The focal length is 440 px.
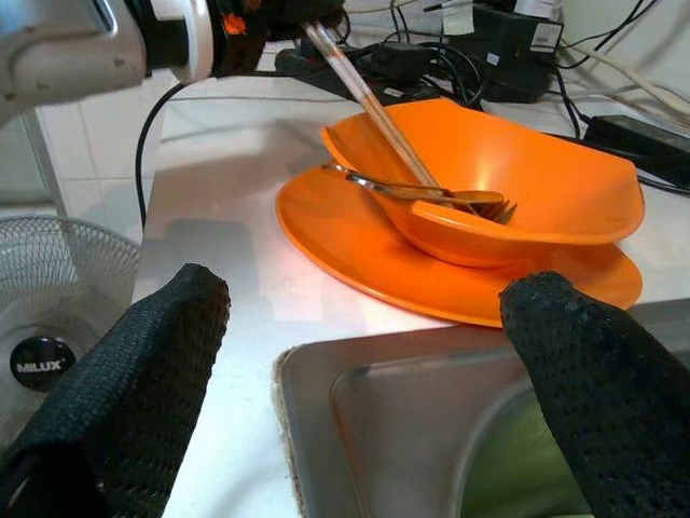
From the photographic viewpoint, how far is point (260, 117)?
463 millimetres

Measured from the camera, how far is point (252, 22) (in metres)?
0.227

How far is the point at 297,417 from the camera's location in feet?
0.560

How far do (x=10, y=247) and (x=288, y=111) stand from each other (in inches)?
22.15

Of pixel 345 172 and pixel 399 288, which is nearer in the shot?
pixel 345 172

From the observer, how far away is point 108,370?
62mm

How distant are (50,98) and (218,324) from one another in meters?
0.173

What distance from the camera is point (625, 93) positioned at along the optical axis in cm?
53.6

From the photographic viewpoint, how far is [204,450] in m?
0.162

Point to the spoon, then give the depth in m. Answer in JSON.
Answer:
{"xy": [431, 195], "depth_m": 0.224}

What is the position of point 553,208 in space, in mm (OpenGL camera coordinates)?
(142, 31, -292)

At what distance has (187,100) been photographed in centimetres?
48.5

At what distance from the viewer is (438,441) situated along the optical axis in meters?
0.174

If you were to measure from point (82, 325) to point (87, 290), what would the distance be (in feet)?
0.202

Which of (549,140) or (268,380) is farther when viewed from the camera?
(549,140)

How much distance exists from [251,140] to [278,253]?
0.187 metres

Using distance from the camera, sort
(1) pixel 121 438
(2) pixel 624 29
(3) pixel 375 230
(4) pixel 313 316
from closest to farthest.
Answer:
(1) pixel 121 438 → (4) pixel 313 316 → (3) pixel 375 230 → (2) pixel 624 29

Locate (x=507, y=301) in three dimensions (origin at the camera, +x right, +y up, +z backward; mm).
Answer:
(37, -11, -98)
